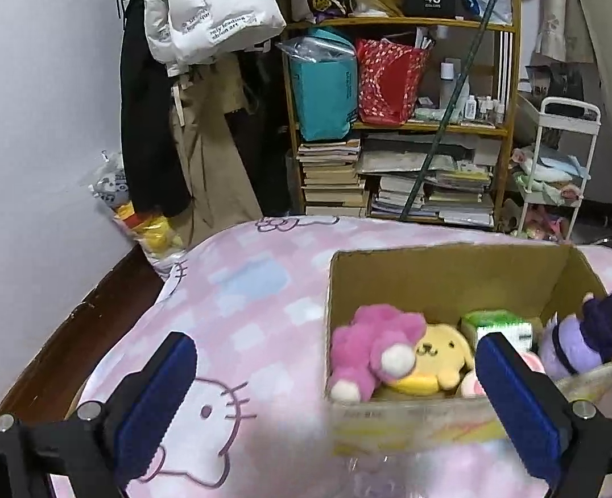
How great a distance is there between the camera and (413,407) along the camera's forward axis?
0.613 ft

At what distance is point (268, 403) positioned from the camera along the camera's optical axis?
0.31 m

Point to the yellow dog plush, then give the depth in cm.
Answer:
(435, 358), 27.9 cm

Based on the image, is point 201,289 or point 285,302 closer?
point 285,302

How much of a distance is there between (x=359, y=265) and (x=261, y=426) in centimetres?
17.4

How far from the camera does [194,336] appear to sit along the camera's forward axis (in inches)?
15.90

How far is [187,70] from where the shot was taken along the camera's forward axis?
2.811ft

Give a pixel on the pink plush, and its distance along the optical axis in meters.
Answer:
(370, 353), 0.213 meters

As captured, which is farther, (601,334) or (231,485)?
(231,485)

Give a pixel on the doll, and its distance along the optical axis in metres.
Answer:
(583,338), 0.210 metres

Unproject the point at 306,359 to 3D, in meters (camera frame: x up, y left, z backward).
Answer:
(-0.113, 0.001, -0.347)

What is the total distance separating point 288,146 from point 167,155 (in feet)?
1.37

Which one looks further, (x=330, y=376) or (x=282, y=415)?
(x=282, y=415)

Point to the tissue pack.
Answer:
(501,324)

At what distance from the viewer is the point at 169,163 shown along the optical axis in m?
0.97

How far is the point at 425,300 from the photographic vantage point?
1.076 feet

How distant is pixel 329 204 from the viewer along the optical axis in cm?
117.8

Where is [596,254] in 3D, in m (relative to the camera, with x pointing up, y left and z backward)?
(-0.014, -0.464, -0.422)

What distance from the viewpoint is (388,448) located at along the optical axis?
0.798ft

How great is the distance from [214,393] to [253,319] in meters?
0.11

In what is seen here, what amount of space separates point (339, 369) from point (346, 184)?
95.8 centimetres
